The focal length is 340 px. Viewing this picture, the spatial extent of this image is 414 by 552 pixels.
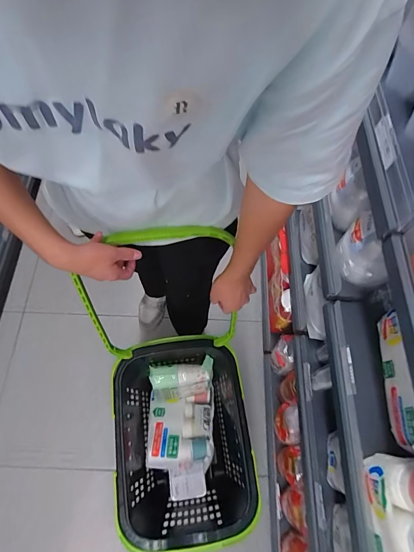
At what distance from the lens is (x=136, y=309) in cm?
151.2

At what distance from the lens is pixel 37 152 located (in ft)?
1.262

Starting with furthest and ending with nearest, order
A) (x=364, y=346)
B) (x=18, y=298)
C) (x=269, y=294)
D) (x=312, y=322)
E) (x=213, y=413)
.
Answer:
(x=18, y=298)
(x=269, y=294)
(x=213, y=413)
(x=312, y=322)
(x=364, y=346)

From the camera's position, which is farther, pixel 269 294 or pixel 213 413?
pixel 269 294

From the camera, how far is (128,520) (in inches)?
34.77

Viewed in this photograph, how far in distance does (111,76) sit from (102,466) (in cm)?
141.0

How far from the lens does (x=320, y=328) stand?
975 mm

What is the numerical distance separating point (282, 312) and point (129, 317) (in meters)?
0.689

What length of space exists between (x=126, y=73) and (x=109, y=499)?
1551mm

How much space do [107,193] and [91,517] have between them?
1.358 meters

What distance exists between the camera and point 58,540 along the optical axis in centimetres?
122.7

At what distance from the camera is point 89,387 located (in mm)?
1440

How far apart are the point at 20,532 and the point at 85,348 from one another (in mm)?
686

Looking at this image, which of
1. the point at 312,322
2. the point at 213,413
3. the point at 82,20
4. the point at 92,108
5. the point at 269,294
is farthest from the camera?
the point at 269,294

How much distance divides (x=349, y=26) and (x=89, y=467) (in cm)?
151.9

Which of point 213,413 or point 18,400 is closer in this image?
point 213,413

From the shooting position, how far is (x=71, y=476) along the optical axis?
1357mm

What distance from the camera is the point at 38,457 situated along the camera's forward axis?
1326 mm

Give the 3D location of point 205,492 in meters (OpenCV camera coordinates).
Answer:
(-0.006, 0.707, 1.098)

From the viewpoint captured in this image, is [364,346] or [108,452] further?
[108,452]

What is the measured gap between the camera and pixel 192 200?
0.563m

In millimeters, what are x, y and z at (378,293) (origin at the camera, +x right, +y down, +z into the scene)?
(397, 39, 776)

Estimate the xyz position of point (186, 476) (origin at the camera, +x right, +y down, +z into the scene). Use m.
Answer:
(-0.070, 0.672, 1.129)
